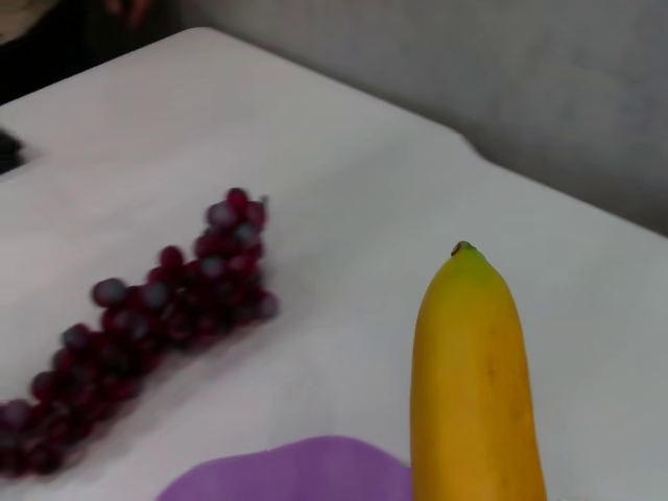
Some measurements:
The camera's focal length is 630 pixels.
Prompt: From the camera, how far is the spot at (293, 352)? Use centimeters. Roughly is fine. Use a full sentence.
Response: The spot at (293, 352) lies at roughly 42 cm from the camera.

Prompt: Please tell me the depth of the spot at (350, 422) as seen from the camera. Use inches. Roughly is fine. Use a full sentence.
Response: Seen from the camera, the spot at (350, 422) lies at a depth of 15 in.

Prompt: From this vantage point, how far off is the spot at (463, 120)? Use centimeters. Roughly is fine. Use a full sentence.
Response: Measured from the camera, the spot at (463, 120) is 64 cm away.

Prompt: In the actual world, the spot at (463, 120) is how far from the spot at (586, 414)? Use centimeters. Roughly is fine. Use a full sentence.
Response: The distance from the spot at (463, 120) to the spot at (586, 414) is 34 cm.

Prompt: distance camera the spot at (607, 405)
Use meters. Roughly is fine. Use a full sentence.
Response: Relative to the camera, the spot at (607, 405) sits at a depth of 0.39 m.

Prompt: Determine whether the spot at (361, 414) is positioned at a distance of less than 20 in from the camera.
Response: yes

